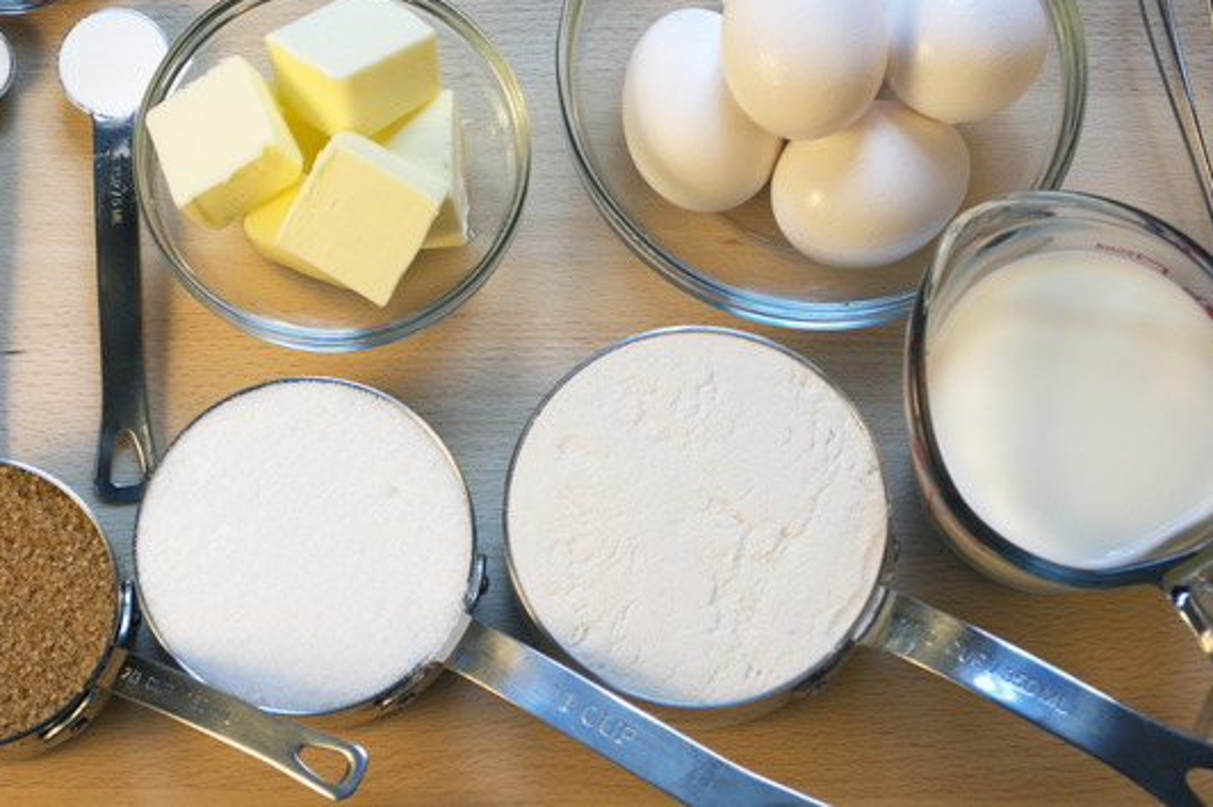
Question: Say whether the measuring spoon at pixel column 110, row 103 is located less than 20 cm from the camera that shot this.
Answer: Nope.

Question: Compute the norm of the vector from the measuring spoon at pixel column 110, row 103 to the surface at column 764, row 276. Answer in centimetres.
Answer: 19.0 cm.

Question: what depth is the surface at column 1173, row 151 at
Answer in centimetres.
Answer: 47.1 cm.

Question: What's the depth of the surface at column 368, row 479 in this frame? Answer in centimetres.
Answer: 42.0 cm.

